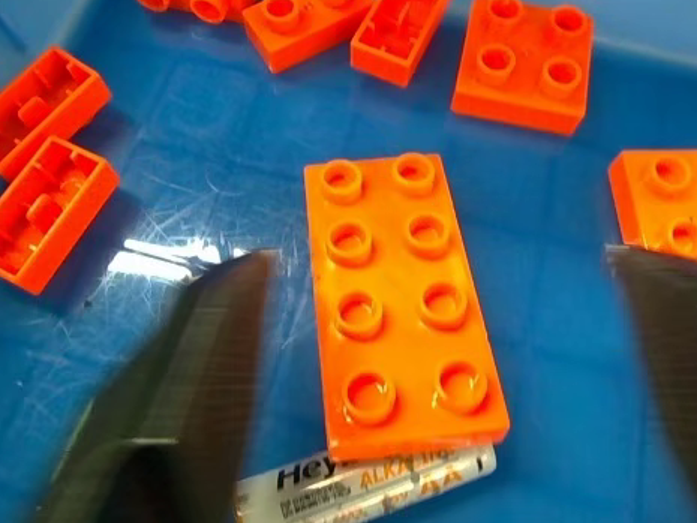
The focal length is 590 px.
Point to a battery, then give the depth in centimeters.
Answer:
[366, 498], 11.4 centimeters

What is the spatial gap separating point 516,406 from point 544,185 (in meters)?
0.06

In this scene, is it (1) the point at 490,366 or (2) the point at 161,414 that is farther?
(1) the point at 490,366

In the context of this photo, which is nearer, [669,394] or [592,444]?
[669,394]

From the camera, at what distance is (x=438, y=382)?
111mm

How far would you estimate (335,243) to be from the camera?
12.8cm

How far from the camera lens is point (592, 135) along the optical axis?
15.2cm

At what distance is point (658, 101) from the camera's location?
0.16 meters

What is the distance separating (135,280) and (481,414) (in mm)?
84

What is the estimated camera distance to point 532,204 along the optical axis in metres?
0.14

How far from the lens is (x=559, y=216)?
0.14 meters

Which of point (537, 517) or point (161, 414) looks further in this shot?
point (537, 517)

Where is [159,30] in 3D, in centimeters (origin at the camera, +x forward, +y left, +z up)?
(16.8, 5.5, 6.8)

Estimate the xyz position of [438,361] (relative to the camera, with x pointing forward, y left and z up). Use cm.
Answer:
(11.5, -1.8, -1.9)

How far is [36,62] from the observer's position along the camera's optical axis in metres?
0.15

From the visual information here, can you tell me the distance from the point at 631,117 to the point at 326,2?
0.292 feet

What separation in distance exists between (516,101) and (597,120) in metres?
0.03

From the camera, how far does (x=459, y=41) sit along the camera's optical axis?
0.539ft
